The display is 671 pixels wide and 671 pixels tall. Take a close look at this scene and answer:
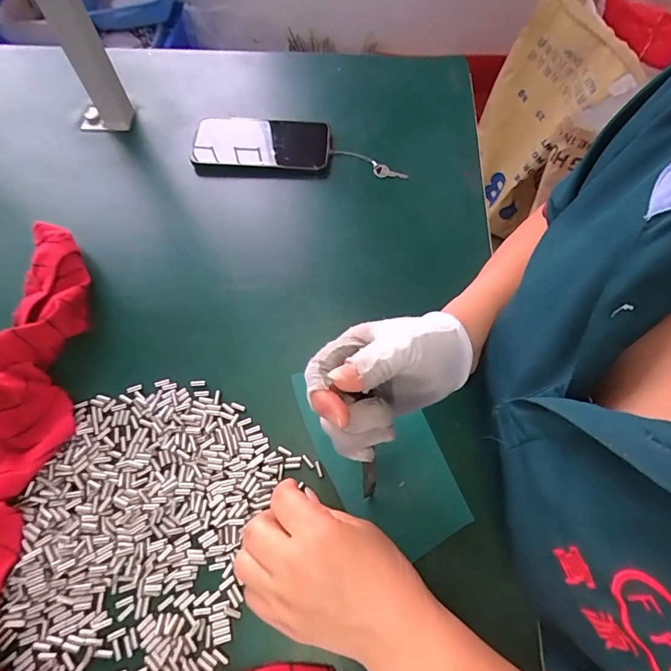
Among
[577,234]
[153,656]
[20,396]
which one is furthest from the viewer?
[20,396]

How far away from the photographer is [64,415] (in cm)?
36.3

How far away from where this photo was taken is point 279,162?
18.78 inches

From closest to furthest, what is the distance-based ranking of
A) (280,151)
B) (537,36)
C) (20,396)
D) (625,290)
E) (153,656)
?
(625,290)
(153,656)
(20,396)
(280,151)
(537,36)

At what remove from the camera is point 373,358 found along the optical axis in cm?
25.7

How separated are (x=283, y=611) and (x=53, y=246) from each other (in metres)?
0.38

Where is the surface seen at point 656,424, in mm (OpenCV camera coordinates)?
(129, 36, 166)

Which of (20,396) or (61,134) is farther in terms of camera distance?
(61,134)

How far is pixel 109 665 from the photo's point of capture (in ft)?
0.97

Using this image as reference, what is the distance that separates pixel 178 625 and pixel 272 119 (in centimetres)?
51.7

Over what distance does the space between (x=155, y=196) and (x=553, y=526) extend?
1.657ft

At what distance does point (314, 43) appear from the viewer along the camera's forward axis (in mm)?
1480

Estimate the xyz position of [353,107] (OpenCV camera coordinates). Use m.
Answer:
(0.022, -0.286, 0.516)

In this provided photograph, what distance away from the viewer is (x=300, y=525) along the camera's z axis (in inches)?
10.57

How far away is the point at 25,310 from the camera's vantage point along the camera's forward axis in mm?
386

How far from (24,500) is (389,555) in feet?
0.96

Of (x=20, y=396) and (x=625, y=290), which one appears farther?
(x=20, y=396)

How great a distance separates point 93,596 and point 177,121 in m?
0.51

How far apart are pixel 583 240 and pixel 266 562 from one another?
0.924ft

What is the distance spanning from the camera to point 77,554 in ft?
1.05

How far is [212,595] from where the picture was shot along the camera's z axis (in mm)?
314

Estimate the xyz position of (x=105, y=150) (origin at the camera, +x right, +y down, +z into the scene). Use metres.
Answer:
(-0.278, -0.223, 0.498)

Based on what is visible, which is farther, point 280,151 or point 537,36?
point 537,36
